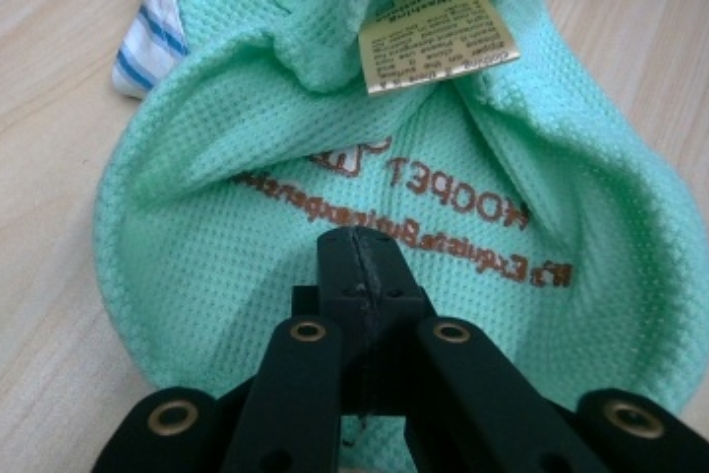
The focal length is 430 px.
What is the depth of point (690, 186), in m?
0.137
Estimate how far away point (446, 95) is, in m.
0.115
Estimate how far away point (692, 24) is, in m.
0.164
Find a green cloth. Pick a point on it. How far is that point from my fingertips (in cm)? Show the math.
Where the fingertips would meet: pixel (351, 265), depth ≈ 11.4 cm
Green cloth: pixel (213, 227), depth ≈ 9.7 cm
Ahead = object depth - fingertip depth = 9.7 - 11.4 = -1.7 cm
Right of the fingertips ≈ -3.3 cm
Down from the fingertips ≈ -0.9 cm
Straight-line distance = √(ahead² + right² + down²) = √((-1.7)² + (-3.3)² + (-0.9)²) = 3.8 cm
